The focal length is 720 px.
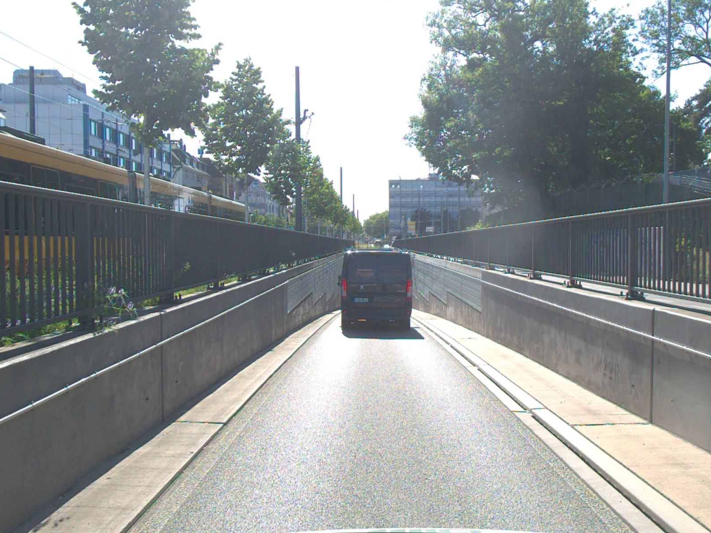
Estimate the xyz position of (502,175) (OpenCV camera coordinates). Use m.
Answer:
(9.78, -5.77, 47.15)

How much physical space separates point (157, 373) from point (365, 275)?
13.1 m

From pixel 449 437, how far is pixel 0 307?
13.2 ft

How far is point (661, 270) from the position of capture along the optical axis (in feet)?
24.6

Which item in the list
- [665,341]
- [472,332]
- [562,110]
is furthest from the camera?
[562,110]

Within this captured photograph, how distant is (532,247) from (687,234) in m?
6.60

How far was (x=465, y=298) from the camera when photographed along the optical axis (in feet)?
68.9

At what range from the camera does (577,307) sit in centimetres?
973

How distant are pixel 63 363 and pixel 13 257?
0.72 meters

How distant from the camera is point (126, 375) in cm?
597

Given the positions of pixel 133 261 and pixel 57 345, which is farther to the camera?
pixel 133 261

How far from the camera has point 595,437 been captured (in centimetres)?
653

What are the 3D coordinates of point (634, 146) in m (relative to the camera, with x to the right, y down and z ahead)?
(24.70, -10.13, 62.40)

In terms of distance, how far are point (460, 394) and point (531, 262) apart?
5.12m

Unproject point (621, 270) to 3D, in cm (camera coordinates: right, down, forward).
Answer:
(327, 4, 870)

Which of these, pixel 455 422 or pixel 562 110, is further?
pixel 562 110

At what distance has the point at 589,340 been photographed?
9262 millimetres

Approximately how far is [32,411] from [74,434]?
727 mm

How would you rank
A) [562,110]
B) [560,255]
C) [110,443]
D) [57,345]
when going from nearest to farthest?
[57,345] < [110,443] < [560,255] < [562,110]

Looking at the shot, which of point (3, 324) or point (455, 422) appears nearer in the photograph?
point (3, 324)

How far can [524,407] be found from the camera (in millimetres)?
8206

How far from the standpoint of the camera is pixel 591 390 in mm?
9002

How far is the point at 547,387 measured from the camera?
368 inches
